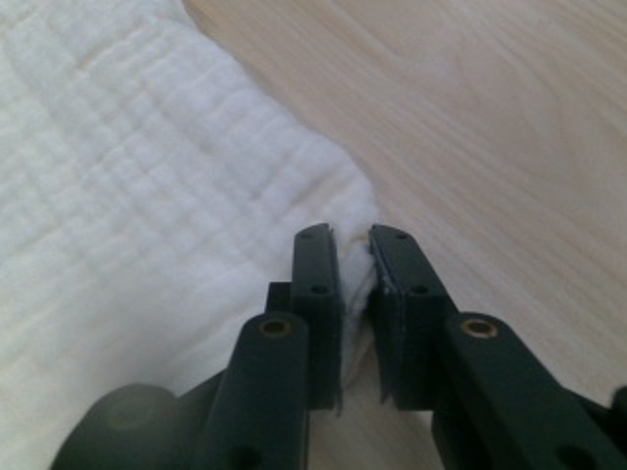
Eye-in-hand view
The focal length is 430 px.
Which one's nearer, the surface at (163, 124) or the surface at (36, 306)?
The surface at (36, 306).

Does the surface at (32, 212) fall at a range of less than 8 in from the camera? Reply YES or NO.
YES.

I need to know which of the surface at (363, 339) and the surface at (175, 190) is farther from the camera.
The surface at (175, 190).

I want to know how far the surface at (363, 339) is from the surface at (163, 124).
About 3.4 in.

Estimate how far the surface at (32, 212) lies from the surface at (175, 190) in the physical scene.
About 1.6 in.

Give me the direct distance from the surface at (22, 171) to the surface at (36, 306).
About 1.9 in.

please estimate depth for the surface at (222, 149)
About 4.6 in.

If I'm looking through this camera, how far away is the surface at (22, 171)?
About 4.9 in.

